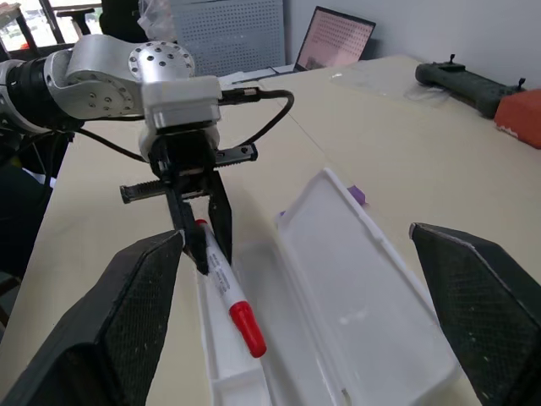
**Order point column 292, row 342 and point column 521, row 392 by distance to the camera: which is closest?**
point column 521, row 392

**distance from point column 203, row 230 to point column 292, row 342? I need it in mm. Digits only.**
119

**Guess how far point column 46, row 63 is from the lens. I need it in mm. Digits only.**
277

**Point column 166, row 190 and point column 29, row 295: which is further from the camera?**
point column 29, row 295

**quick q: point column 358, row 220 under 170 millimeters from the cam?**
no

